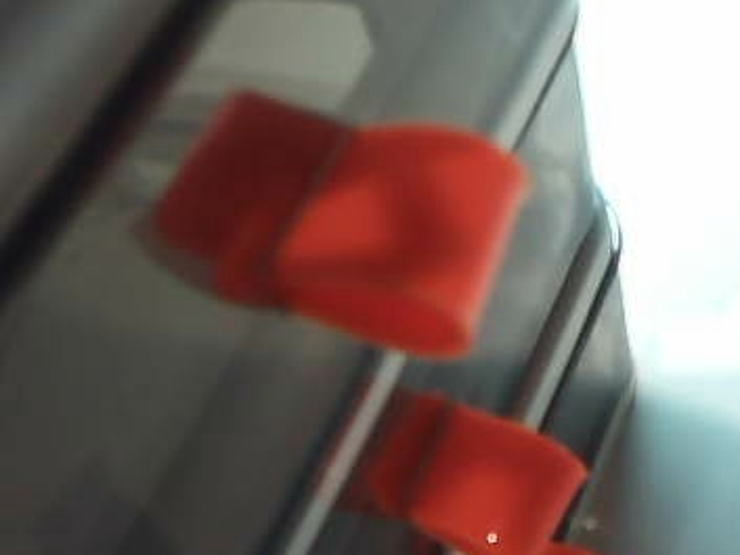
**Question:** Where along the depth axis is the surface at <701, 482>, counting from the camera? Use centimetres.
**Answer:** The camera is 17.6cm from the surface at <701, 482>.

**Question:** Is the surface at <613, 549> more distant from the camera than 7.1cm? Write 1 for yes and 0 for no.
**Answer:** 1

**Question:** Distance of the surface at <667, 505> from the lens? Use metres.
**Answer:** 0.176m, roughly.

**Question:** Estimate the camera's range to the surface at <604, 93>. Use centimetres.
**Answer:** About 23.8cm from the camera.

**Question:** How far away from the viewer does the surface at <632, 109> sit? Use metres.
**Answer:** It's 0.232m away.

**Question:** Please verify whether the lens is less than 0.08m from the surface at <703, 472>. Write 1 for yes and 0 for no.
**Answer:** 0

